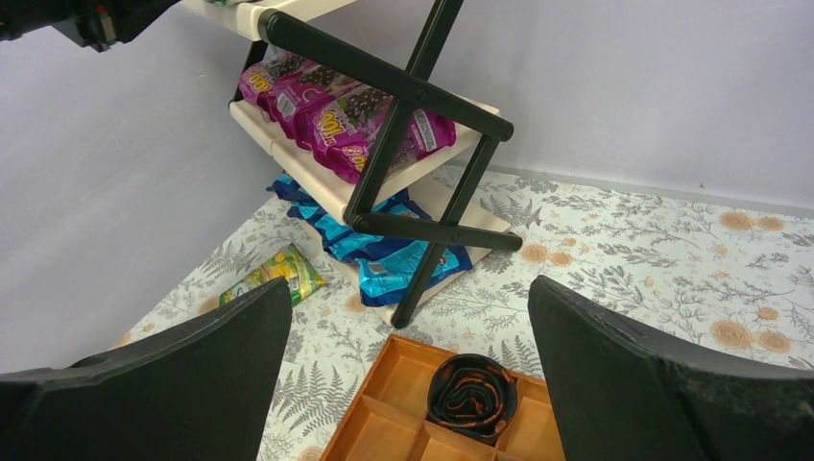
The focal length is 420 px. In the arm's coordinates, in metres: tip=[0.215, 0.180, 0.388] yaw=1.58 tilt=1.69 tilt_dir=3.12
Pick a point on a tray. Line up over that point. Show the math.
Tray: at (385, 431)
Where the gripper would land: below the picture
Gap right in the picture ≈ -0.125 m
Gap up in the picture ≈ 0.103 m
Picture right, in the arm's axes = (cos(yaw), sin(yaw)) = (cos(1.58), sin(1.58)) = (-0.009, 1.000)
Picture up, in the arm's axes = (-sin(yaw), cos(yaw)) = (-1.000, -0.009)
Move = gap right · picture right + gap up · picture up = -0.125 · (-0.009, 1.000) + 0.103 · (-1.000, -0.009) = (-0.102, -0.126) m
Target = tip + move = (0.215, 0.180) + (-0.102, -0.126) = (0.113, 0.054) m
Distance to move = √((-0.102)² + (-0.126)²) = 0.162 m
Lined up already (within 0.02 m)? 0.162 ≥ 0.02, so no
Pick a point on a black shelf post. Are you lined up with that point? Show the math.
Black shelf post: at (286, 33)
Where the gripper would land: below the picture
Gap right in the picture ≈ -0.092 m
Gap up in the picture ≈ 0.248 m
Picture right, in the arm's axes = (cos(yaw), sin(yaw)) = (cos(1.58), sin(1.58)) = (-0.009, 1.000)
Picture up, in the arm's axes = (-sin(yaw), cos(yaw)) = (-1.000, -0.009)
Move = gap right · picture right + gap up · picture up = -0.092 · (-0.009, 1.000) + 0.248 · (-1.000, -0.009) = (-0.247, -0.094) m
Target = tip + move = (0.215, 0.180) + (-0.247, -0.094) = (-0.032, 0.086) m
Distance to move = √((-0.247)² + (-0.094)²) = 0.264 m
Lined up (within 0.02 m)? 0.264 ≥ 0.02, so no
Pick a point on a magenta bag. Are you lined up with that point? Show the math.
Magenta bag: at (348, 119)
Where the gripper would land: below the picture
Gap right in the picture ≈ -0.098 m
Gap up in the picture ≈ 0.348 m
Picture right, in the arm's axes = (cos(yaw), sin(yaw)) = (cos(1.58), sin(1.58)) = (-0.009, 1.000)
Picture up, in the arm's axes = (-sin(yaw), cos(yaw)) = (-1.000, -0.009)
Move = gap right · picture right + gap up · picture up = -0.098 · (-0.009, 1.000) + 0.348 · (-1.000, -0.009) = (-0.347, -0.101) m
Target = tip + move = (0.215, 0.180) + (-0.347, -0.101) = (-0.132, 0.079) m
Distance to move = √((-0.347)² + (-0.101)²) = 0.361 m
Lined up (within 0.02 m)? 0.361 ≥ 0.02, so no
